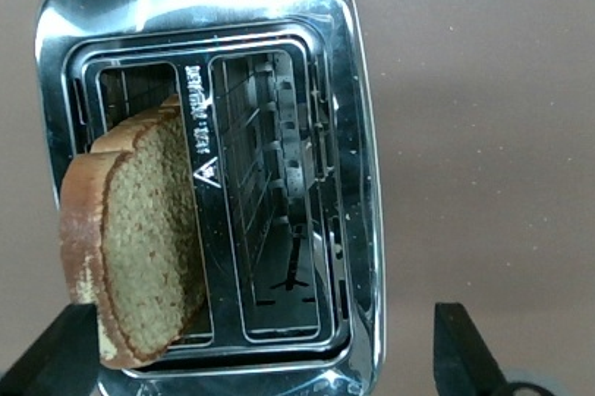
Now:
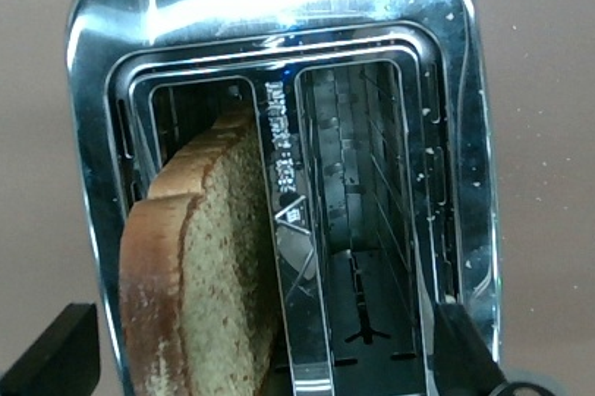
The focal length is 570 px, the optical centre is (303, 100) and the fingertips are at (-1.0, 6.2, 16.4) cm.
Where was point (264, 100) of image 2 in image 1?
[184, 80]
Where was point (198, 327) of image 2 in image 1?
[121, 251]
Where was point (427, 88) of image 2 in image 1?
[315, 74]
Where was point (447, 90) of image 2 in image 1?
[328, 75]
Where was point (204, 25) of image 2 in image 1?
[138, 21]
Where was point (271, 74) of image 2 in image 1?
[190, 60]
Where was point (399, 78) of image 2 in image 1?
[291, 65]
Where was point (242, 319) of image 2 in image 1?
[173, 257]
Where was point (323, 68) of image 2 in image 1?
[234, 57]
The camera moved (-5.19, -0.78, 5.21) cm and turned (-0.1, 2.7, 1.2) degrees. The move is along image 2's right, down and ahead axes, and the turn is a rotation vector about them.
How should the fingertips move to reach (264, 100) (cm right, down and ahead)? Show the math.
Same point in image 1: (184, 80)
Lens distortion: small
With the camera's turn undone = (184, 80) rotated by (0.1, -2.7, -1.2) degrees = (155, 82)
Shift in x = 155 − 264 = -109 px
Pixels from centre = 155 − 303 = -148 px
Depth = (focal length × move right − pixels from centre × move ahead) / shift = (570 × (-5.19) − (-148) × 5.21) / (-109) = (-2958.3 − (-771.08)) / (-109) = -2187.22 / (-109) = 20.1 cm
Right of the camera = (x − centre x) × depth / focal length = (264 − 303) × 20.1 / 570 = -1.4 cm
Down from the camera = (y − centre y) × depth / focal length = (100 − 100) × 20.1 / 570 = 0.0 cm
Offset = (right, down, depth) − fingertips = (-1.4, 0.0, 20.1) − (-1.0, 6.2, 16.4) = (-0.4, -6.2, 3.7) cm
Is that point where the fingertips would close? no
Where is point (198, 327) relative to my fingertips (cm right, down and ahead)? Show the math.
Same point in image 1: (121, 251)
Lens distortion: small
With the camera's turn undone = (121, 251) rotated by (0.1, -2.7, -1.2) degrees = (94, 257)
Shift in x = 94 − 198 = -104 px
Pixels from centre = 94 − 303 = -209 px
Depth = (focal length × move right − pixels from centre × move ahead) / shift = (570 × (-5.19) − (-209) × 5.21) / (-104) = (-2958.3 − (-1088.89)) / (-104) = -1869.41 / (-104) = 18.0 cm
Right of the camera = (x − centre x) × depth / focal length = (198 − 303) × 18.0 / 570 = -3.3 cm
Down from the camera = (y − centre y) × depth / focal length = (327 − 100) × 18.0 / 570 = 7.2 cm
Offset = (right, down, depth) − fingertips = (-3.3, 7.2, 18.0) − (-1.0, 6.2, 16.4) = (-2.3, 1.0, 1.6) cm
Is that point where the fingertips would close? maybe
